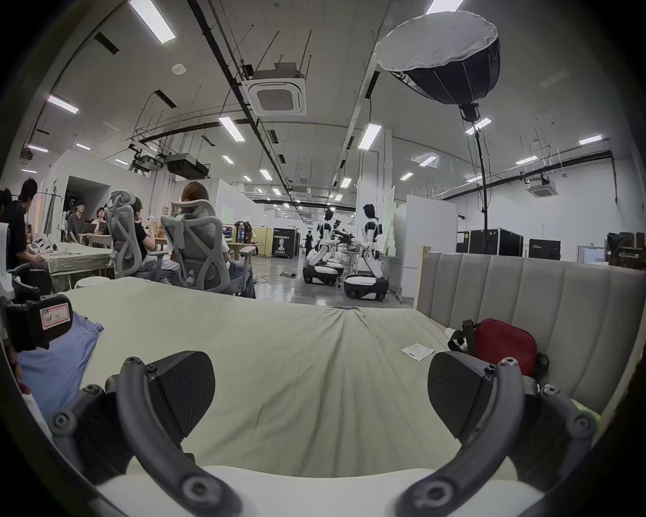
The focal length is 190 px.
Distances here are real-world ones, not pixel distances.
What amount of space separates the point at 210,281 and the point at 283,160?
695.9cm

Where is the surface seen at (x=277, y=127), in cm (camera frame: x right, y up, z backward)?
(-155.3, 442.6, -536.3)

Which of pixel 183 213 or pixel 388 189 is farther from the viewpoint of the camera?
pixel 388 189

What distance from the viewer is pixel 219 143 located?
540.9cm

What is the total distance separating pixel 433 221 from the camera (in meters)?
2.791

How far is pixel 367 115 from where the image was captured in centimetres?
441.9

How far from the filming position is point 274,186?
286.32 inches

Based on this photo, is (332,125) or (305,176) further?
(305,176)

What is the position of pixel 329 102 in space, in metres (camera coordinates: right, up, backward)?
(0.177, 4.144, -3.970)

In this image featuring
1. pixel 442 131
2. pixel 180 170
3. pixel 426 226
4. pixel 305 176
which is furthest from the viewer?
pixel 305 176

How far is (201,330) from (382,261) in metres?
3.063

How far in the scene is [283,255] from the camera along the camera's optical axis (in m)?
6.852

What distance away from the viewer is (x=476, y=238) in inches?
126.51

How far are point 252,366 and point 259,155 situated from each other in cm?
727.8

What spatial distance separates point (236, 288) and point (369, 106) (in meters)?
5.398

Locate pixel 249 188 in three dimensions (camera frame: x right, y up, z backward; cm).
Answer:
(-301.5, 287.3, -714.6)

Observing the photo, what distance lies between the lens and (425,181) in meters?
6.359

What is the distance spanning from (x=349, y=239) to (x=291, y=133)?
5036mm

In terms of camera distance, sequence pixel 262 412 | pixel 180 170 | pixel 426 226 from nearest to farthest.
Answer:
pixel 262 412 → pixel 426 226 → pixel 180 170

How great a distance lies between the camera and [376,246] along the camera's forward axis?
315.0cm

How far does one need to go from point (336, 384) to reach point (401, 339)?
36.0 centimetres

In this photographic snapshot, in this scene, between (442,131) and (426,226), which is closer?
(426,226)

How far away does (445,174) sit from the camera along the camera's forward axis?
5.917m
